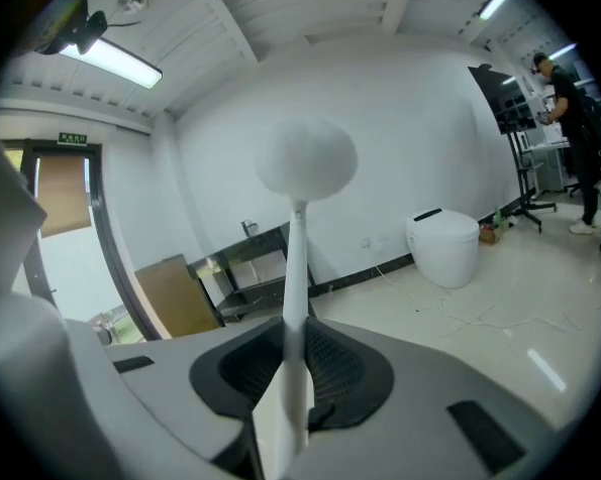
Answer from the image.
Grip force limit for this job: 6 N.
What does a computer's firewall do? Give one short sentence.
A firewall monitors network traffic and blocks connections that its rules don't allow.

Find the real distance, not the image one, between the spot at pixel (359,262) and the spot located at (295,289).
1.57 metres

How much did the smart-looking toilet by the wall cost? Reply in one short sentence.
I can't tell its price from the photo.

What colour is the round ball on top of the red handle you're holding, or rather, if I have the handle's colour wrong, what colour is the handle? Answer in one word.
White

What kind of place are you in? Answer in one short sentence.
I'm in an indoor room with white walls and a shiny, pale floor.

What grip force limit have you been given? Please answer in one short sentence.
My grip force limit is 6 N.

